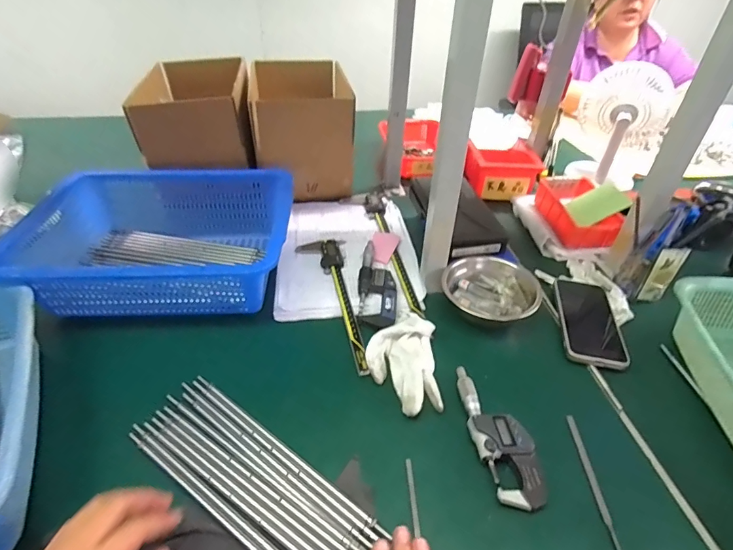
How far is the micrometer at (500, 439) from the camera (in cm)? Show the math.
Endpoints: (462, 366), (527, 511)
Actual span ≈ 16.8 cm
Apparent span = √((527 − 462)² + (511 − 366)²) = 159 px
Focal length ≈ 430 px
Depth = focal length × actual span ÷ apparent span = 430 × 16.8 ÷ 159 = 45.4 cm
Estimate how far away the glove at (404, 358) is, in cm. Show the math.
Endpoints: (408, 312), (408, 417)
Actual span ≈ 13.0 cm
Apparent span = 417 − 312 = 105 px
Depth = focal length × actual span ÷ apparent span = 430 × 13.0 ÷ 105 = 53.2 cm
